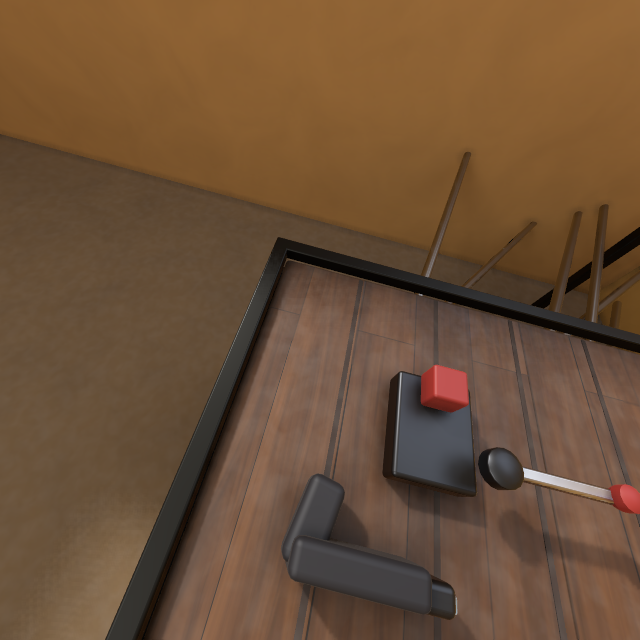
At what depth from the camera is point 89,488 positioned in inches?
40.76

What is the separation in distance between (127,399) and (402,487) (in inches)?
46.75

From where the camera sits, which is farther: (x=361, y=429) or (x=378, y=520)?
(x=361, y=429)

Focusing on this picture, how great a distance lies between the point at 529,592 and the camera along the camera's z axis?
435mm

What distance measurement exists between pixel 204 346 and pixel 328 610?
3.812 ft

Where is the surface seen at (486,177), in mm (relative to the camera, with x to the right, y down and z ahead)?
(864, -739, 1495)

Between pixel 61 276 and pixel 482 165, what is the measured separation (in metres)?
2.19

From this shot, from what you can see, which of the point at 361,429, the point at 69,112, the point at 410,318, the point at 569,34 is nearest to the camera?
the point at 361,429

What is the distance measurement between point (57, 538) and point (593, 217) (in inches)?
107.49

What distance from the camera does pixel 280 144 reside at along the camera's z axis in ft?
5.18

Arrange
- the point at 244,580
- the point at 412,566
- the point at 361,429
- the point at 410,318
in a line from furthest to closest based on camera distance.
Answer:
1. the point at 410,318
2. the point at 361,429
3. the point at 244,580
4. the point at 412,566

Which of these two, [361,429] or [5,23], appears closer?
[361,429]

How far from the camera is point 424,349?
2.060 feet

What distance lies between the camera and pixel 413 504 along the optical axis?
472mm

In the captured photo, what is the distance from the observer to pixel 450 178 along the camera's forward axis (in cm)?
153.7

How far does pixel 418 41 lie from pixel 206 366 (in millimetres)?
1605

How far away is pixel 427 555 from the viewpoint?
0.44 metres

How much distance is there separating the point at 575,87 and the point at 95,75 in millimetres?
2225

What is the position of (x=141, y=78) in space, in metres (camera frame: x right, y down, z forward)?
(-0.899, -1.216, 1.451)

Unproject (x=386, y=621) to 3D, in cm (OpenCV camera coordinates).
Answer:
(9.1, 41.3, 39.4)

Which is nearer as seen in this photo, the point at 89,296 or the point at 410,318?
the point at 410,318

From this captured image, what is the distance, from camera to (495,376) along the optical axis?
0.62 meters

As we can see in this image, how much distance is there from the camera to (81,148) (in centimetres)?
186.8
